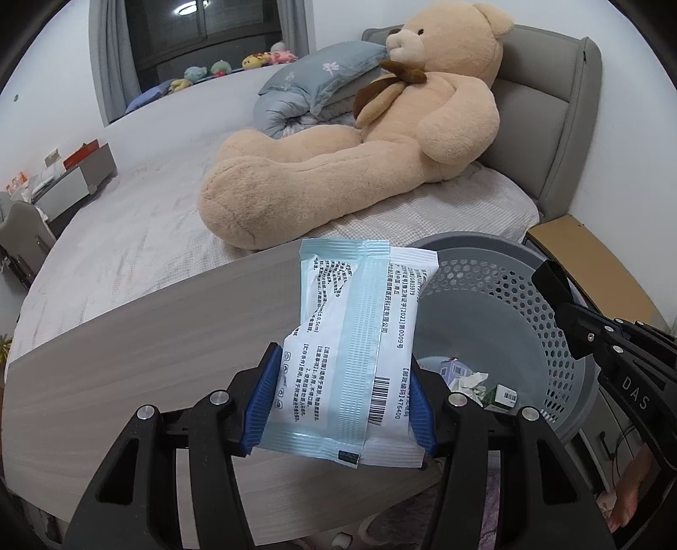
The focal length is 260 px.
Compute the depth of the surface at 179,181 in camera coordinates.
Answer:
825mm.
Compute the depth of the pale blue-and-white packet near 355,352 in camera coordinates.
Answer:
98mm.
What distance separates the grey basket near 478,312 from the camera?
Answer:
350mm.
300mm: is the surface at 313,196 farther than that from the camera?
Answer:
Yep.
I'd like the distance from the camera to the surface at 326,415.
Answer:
90mm.
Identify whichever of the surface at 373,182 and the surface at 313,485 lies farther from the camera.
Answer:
The surface at 373,182.
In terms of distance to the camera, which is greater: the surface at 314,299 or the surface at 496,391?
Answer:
The surface at 496,391.
